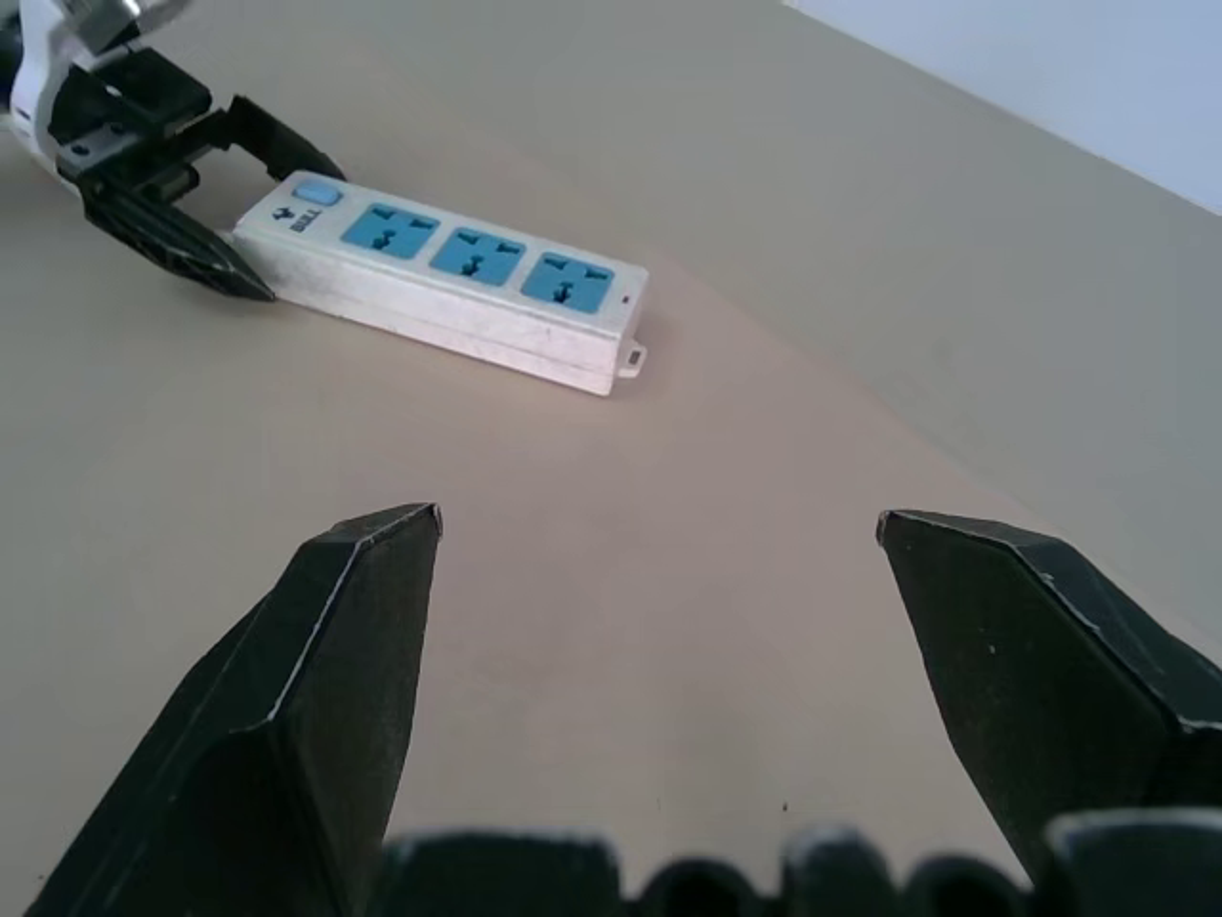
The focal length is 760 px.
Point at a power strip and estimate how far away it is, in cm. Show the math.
Location: (409, 268)
Edge pixels: (241, 220), (632, 334)
Apparent size = √((632 − 241)² + (334 − 220)²) = 407 px
True size ≈ 17.3 cm
Depth = focal length × true size / apparent size = 760 × 17.3 / 407 = 32.3 cm
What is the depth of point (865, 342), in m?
0.40
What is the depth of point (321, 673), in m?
0.06
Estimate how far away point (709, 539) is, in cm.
29.9
